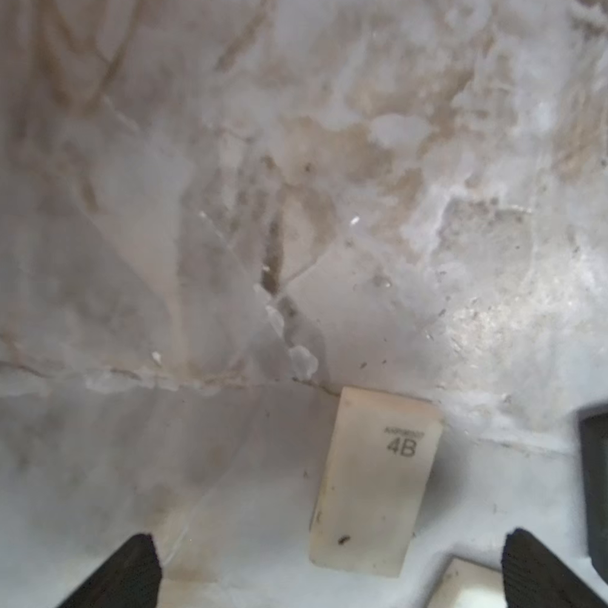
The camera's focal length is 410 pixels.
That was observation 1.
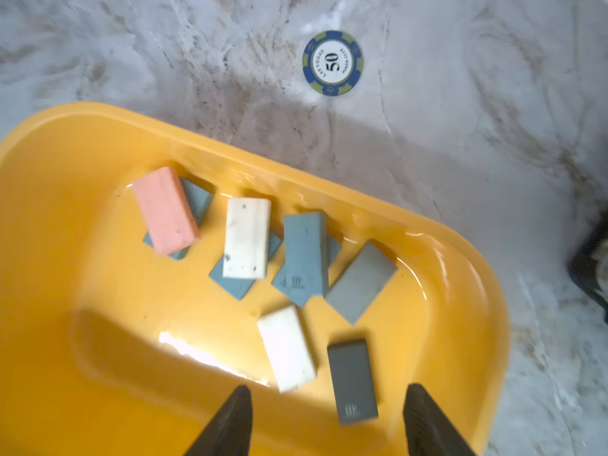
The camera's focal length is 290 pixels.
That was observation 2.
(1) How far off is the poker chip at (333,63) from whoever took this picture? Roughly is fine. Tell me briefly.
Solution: 0.19 m, roughly.
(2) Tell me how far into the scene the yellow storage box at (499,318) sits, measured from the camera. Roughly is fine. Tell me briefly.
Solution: It's roughly 0.13 m from the lens.
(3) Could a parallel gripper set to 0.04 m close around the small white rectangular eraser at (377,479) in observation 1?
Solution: Yep.
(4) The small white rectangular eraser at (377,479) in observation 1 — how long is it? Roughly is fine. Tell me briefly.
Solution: Around 0.05 m long.
